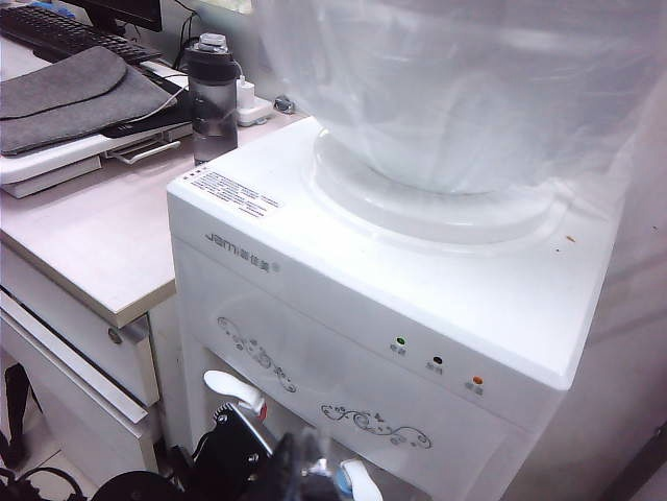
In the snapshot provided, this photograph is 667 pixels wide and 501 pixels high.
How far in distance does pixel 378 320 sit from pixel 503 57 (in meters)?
0.157

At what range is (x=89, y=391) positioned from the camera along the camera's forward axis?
684 millimetres

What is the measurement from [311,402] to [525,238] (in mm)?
198

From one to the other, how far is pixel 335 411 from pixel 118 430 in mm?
481

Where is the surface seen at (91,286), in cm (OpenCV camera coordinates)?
(-28.1, 4.2, 54.0)

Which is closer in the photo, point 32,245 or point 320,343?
point 320,343

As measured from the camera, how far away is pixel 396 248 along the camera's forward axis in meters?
0.315

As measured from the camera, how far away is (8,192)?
659mm

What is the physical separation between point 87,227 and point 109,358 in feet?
0.576

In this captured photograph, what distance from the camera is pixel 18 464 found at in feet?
3.489

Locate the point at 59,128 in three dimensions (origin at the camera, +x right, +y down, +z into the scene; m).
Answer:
(-0.398, -0.171, 0.677)

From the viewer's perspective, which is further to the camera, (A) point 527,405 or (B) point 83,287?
(B) point 83,287

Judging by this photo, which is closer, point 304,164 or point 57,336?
point 304,164

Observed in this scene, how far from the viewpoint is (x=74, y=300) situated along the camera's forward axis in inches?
23.41

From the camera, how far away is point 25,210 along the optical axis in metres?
0.636

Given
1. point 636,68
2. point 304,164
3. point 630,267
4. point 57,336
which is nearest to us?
point 636,68

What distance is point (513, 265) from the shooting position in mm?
314

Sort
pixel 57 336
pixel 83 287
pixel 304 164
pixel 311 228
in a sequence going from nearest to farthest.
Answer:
pixel 311 228, pixel 304 164, pixel 83 287, pixel 57 336

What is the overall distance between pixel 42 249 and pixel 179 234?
1.051 ft

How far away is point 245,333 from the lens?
0.370 m

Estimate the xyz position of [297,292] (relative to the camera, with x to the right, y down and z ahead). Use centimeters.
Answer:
(-2.8, 2.9, 31.5)

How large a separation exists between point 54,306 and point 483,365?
608 mm

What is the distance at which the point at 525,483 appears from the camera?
0.708 m
